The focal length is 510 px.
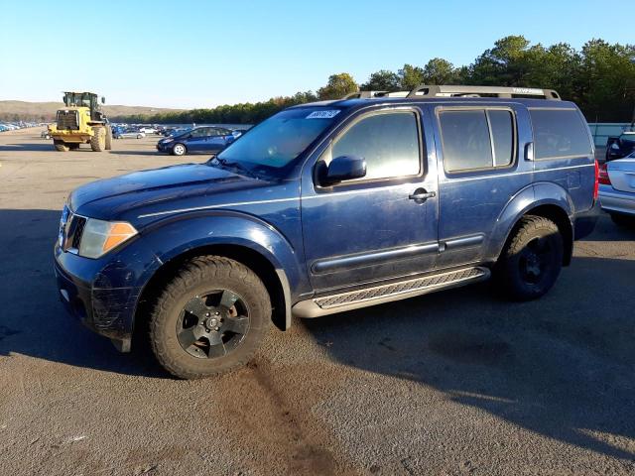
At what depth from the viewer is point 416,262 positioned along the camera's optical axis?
13.4ft

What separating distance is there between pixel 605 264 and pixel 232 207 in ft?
16.0

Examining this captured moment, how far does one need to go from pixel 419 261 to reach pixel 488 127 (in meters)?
1.40

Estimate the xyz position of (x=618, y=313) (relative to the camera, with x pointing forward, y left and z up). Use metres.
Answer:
(4.59, -2.70, -0.68)

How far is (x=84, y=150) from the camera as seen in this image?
30359 millimetres

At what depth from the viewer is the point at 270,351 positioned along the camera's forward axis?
3896 millimetres

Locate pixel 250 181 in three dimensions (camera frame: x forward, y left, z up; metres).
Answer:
(3.59, 0.47, 0.39)

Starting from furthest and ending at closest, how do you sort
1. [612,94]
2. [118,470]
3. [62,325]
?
[612,94]
[62,325]
[118,470]

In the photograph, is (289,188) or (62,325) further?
(62,325)

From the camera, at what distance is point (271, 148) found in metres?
4.14

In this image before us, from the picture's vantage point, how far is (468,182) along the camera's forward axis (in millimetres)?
4223

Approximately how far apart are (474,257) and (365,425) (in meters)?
2.06

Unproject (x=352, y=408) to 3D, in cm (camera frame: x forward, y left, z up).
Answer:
(313, -22, -104)

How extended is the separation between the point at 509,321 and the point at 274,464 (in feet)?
8.67

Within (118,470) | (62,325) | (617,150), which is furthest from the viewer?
(617,150)

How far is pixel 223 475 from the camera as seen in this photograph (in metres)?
2.54

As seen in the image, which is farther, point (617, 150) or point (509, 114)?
point (617, 150)

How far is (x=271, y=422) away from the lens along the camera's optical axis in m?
2.98

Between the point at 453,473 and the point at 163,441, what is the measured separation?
155 cm

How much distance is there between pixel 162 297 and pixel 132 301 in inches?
7.0

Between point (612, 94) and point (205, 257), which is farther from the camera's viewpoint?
point (612, 94)

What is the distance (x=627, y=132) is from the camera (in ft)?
55.9

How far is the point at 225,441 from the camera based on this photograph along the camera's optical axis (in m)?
2.81
